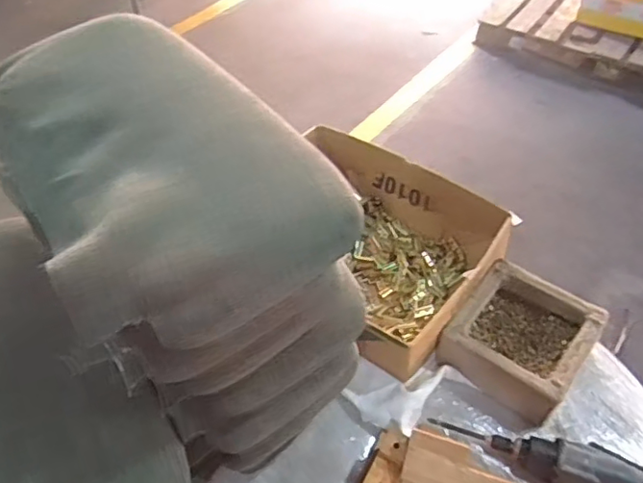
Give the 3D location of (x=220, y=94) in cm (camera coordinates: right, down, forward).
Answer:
(-9.8, -14.3, 56.5)

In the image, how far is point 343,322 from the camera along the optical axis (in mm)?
561

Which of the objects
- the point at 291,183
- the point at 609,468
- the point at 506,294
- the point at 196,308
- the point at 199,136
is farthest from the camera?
the point at 506,294

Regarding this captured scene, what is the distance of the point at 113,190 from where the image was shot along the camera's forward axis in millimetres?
478

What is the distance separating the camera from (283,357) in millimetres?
537

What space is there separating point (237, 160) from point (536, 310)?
0.553m

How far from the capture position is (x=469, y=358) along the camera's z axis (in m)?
0.783

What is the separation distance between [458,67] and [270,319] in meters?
2.516

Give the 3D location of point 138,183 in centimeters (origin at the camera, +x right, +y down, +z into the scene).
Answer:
(-15.2, -4.8, 47.9)

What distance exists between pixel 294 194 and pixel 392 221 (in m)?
0.562

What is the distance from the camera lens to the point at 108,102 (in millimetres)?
568

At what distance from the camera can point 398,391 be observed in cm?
78.0

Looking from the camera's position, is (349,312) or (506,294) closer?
(349,312)

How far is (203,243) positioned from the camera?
426mm

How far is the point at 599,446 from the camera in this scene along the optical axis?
73.3 cm

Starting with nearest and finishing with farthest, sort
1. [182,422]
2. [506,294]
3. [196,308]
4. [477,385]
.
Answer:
[196,308] → [182,422] → [477,385] → [506,294]

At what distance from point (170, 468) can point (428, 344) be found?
370 mm

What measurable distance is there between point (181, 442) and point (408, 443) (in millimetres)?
261

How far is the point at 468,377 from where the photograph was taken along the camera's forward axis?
79.5cm

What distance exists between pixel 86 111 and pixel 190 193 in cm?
18.4

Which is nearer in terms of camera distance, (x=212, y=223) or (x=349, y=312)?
(x=212, y=223)

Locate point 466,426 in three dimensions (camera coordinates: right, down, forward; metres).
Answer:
(0.189, 0.242, 0.772)

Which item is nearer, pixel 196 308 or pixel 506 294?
pixel 196 308
